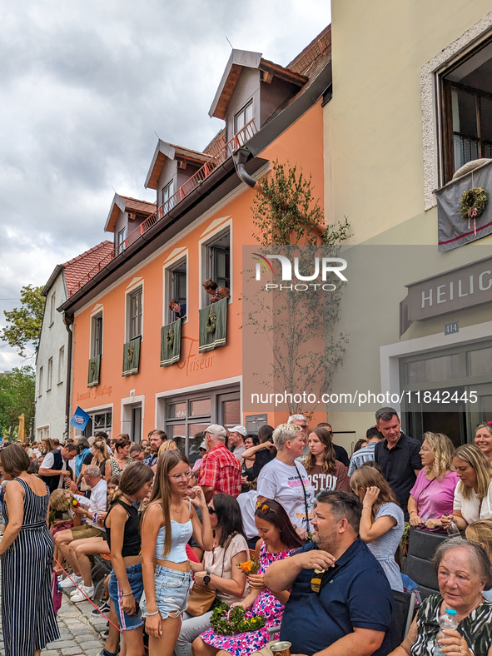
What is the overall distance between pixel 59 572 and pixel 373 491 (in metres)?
5.62

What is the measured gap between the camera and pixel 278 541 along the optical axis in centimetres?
388

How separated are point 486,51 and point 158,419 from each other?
376 inches

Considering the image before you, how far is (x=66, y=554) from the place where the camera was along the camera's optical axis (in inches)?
289

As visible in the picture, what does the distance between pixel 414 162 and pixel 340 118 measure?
2147mm

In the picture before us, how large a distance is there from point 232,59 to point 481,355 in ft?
25.1

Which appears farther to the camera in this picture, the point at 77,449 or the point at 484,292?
the point at 77,449

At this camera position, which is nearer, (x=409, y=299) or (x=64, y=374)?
(x=409, y=299)

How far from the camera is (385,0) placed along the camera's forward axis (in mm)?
8414

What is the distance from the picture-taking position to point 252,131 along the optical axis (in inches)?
428

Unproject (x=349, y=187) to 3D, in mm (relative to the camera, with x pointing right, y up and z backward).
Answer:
(1545, 2100, -8930)

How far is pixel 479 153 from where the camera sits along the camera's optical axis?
7.41m

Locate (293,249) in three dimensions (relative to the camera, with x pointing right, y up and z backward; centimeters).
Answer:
(71, 118, -895)

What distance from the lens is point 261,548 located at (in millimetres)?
4203

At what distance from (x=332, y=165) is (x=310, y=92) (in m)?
1.33

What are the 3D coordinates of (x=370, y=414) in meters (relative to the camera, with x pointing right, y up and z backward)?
(1.69, -1.18, -8.11)

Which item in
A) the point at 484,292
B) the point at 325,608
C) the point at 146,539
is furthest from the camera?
the point at 484,292

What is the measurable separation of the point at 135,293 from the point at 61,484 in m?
6.99

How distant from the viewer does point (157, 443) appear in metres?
8.16

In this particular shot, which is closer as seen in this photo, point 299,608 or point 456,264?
point 299,608

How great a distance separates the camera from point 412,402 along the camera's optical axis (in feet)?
25.0

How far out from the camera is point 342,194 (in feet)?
29.8

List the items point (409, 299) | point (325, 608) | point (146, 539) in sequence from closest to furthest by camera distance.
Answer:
1. point (325, 608)
2. point (146, 539)
3. point (409, 299)
